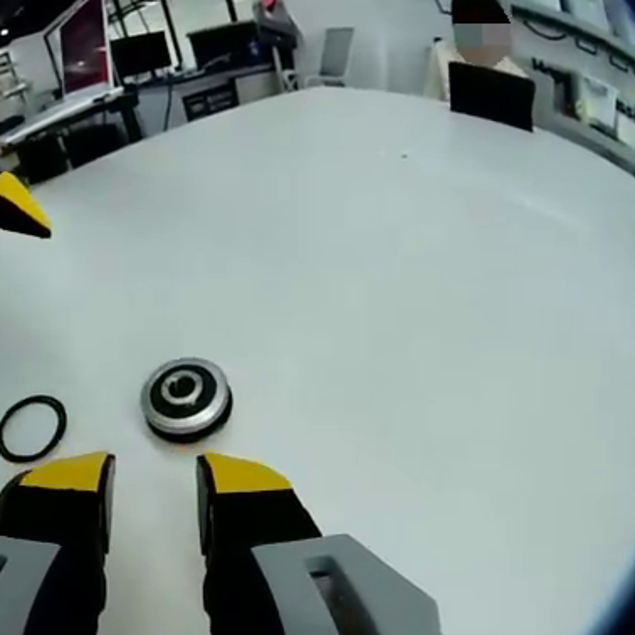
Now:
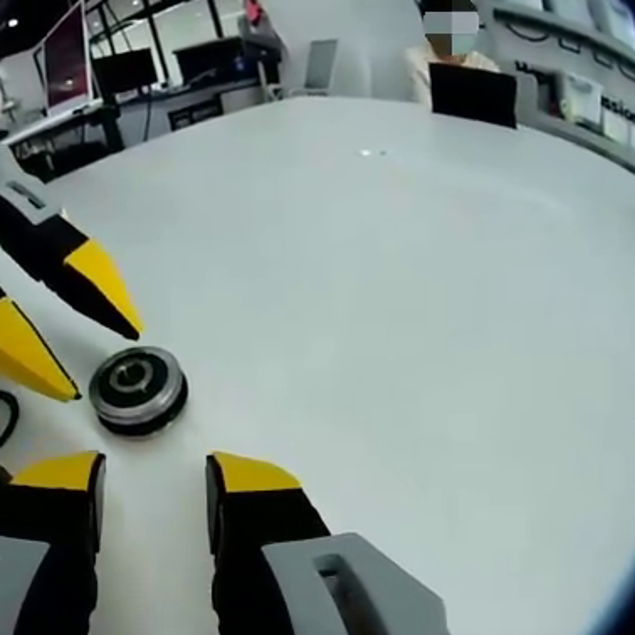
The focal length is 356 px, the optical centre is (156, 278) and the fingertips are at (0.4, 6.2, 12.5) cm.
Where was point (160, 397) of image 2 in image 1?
[209, 409]
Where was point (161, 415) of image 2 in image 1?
[210, 425]
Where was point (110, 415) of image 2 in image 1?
[160, 425]
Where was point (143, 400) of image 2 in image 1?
[193, 412]
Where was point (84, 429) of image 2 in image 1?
[138, 437]
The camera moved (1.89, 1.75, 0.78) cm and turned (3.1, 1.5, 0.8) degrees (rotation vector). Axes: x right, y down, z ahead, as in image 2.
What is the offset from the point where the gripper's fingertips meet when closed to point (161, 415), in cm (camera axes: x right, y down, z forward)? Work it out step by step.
Same point in image 1: (210, 425)
Lens distortion: too large to triangulate
Depth ≈ 13.5 cm
Right of the camera ≈ 0.2 cm
Down from the camera ≈ 5.5 cm
From the fingertips = (right, down, depth) − fingertips = (0.2, 5.5, 13.5) − (0.4, 6.2, 12.5) = (-0.2, -0.7, 1.0) cm
Between the fingers? maybe
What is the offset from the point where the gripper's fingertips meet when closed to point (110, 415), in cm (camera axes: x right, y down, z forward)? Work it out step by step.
Same point in image 1: (160, 425)
Lens distortion: too large to triangulate
Depth ≈ 13.6 cm
Right of the camera ≈ -1.9 cm
Down from the camera ≈ 5.6 cm
From the fingertips = (right, down, depth) − fingertips = (-1.9, 5.6, 13.6) − (0.4, 6.2, 12.5) = (-2.3, -0.6, 1.1) cm
Between the fingers? maybe
